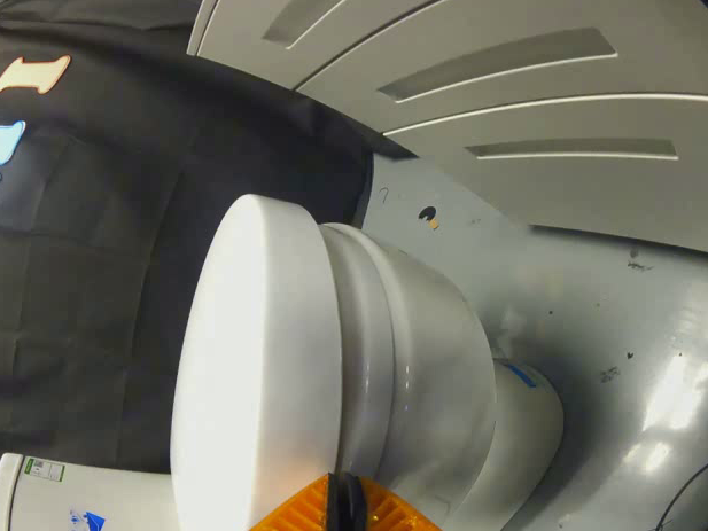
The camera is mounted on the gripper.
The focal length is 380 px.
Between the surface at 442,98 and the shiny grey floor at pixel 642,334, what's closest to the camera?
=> The surface at 442,98.
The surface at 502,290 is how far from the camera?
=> 51.8 cm.
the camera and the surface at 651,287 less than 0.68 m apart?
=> Yes.
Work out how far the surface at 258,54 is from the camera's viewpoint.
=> 25.2 cm.
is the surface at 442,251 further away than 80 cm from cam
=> No.
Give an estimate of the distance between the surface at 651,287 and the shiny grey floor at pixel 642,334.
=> 6.6 cm.
